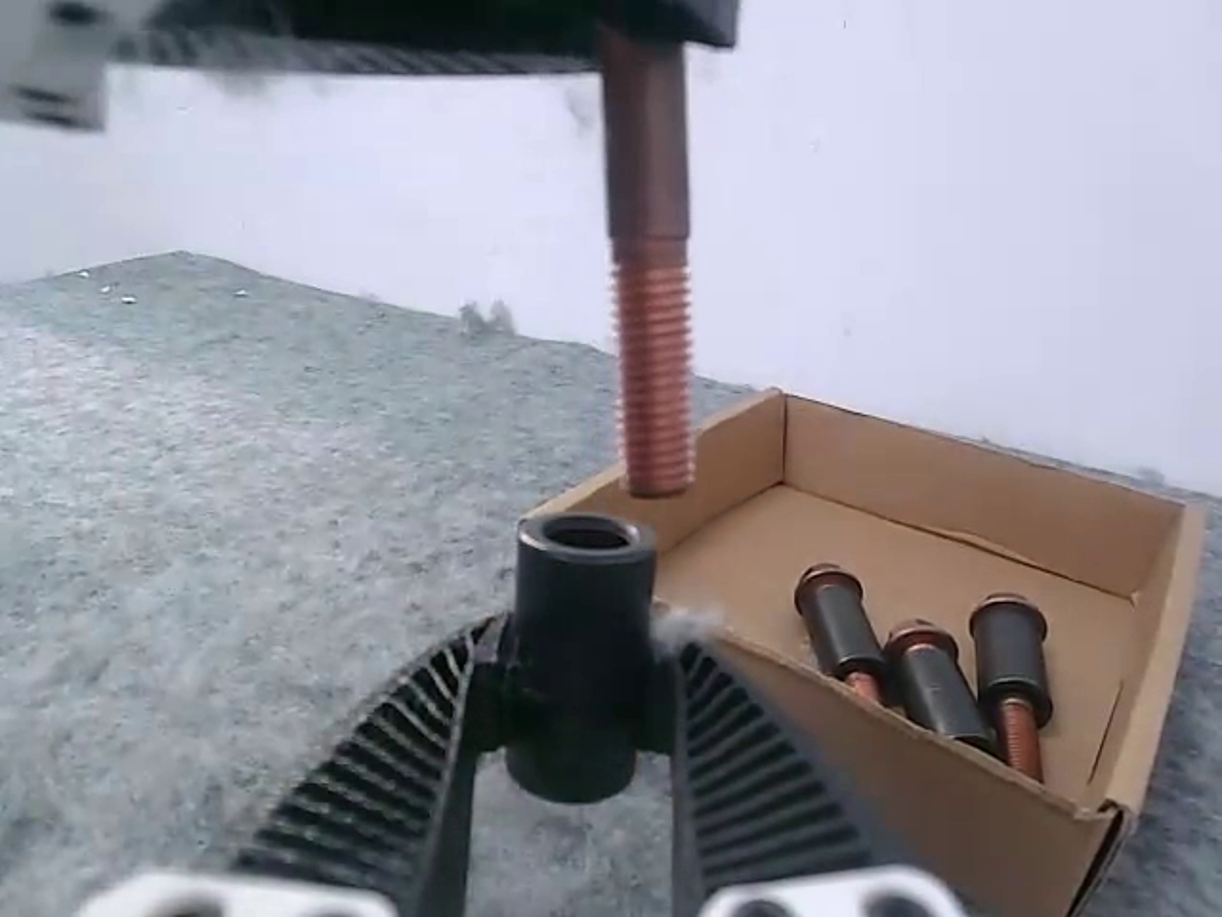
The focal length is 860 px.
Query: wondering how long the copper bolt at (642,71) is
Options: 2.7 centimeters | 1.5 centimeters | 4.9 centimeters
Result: 4.9 centimeters
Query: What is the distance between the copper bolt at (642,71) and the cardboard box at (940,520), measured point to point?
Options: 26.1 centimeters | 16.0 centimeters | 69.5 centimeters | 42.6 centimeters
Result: 26.1 centimeters
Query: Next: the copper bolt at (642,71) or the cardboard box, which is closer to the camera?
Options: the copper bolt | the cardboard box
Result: the copper bolt
